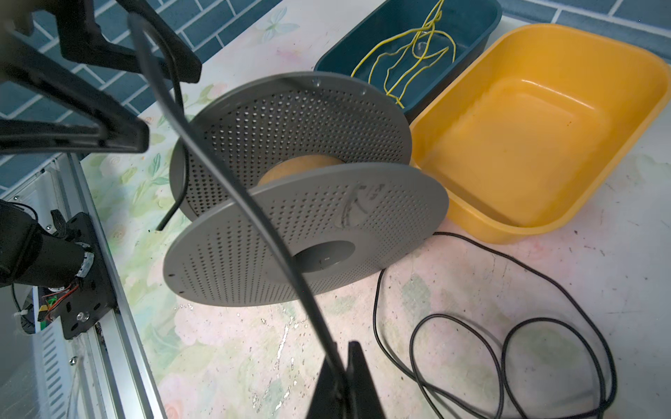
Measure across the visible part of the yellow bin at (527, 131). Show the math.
Real size ~ 17.1 cm
Edges: (470, 65), (604, 180)
Size in pixels = sqrt((604 - 470)**2 + (180 - 65)**2) = 177 px
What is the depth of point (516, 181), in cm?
27.6
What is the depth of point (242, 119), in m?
0.14
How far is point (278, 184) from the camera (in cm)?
10.1
